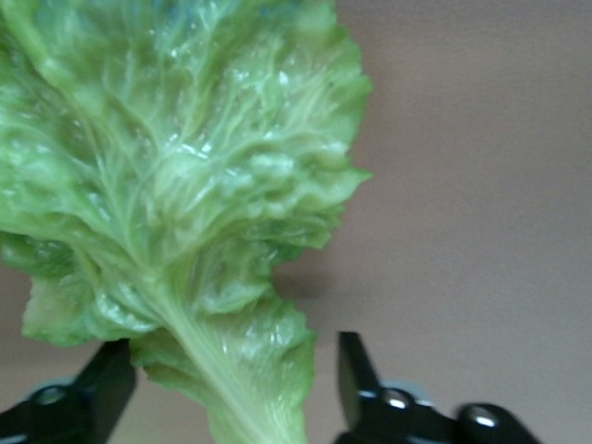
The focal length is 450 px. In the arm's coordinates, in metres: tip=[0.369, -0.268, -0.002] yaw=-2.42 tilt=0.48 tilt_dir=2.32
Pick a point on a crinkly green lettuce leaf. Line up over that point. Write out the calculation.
Crinkly green lettuce leaf: at (152, 140)
Going straight down, the gripper lands at: (239, 349)
Offset right in the image ≈ -0.015 m
Offset up in the image ≈ 0.095 m
Image right, in the arm's axes = (cos(yaw), sin(yaw)) = (cos(-2.42), sin(-2.42)) = (-0.751, -0.661)
Image up, in the arm's axes = (-sin(yaw), cos(yaw)) = (0.661, -0.751)
Move = offset right × image right + offset up × image up = -0.015 × (-0.751, -0.661) + 0.095 × (0.661, -0.751) = (0.074, -0.061) m
Target = tip + move = (0.369, -0.268) + (0.074, -0.061) = (0.443, -0.329) m
Distance to move = √(0.074² + (-0.061)²) = 0.096 m
Already lined up (within 0.02 m)? 0.096 ≥ 0.02, so no
